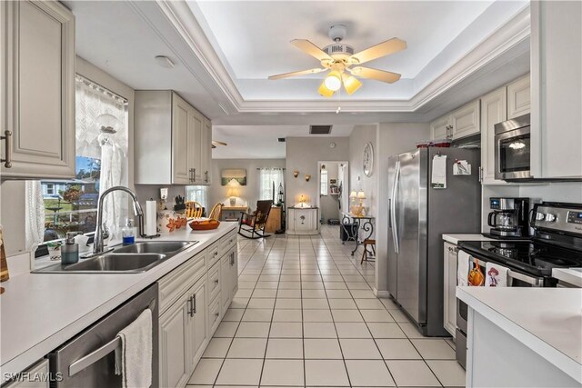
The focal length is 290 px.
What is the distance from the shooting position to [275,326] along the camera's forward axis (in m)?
2.63

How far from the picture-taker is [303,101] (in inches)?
117

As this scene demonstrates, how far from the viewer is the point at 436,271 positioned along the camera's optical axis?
253 cm

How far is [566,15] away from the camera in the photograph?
982 millimetres

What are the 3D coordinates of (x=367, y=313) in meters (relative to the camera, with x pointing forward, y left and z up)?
(2.91, -0.78, -1.22)

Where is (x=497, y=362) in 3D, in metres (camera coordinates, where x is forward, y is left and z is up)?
(0.96, -0.70, -0.57)

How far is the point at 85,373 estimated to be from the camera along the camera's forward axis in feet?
3.07

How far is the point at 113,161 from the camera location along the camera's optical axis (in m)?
2.20

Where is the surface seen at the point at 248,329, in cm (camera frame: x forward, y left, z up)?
(259, 38, -123)

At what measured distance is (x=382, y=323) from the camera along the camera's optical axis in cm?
270

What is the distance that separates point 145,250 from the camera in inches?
82.5

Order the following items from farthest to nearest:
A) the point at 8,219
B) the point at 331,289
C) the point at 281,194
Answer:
1. the point at 281,194
2. the point at 331,289
3. the point at 8,219

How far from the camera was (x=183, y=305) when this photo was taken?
5.56 ft

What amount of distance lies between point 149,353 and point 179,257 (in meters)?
0.54

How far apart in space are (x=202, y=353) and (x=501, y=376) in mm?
1846

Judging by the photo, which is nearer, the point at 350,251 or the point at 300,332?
the point at 300,332

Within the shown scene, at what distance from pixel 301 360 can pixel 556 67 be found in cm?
219

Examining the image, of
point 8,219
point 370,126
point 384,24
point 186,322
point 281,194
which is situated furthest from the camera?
point 281,194

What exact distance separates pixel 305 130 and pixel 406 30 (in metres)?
4.74

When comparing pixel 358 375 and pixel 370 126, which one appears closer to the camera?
pixel 358 375

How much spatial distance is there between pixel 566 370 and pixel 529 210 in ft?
6.64

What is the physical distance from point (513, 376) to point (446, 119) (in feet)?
8.80
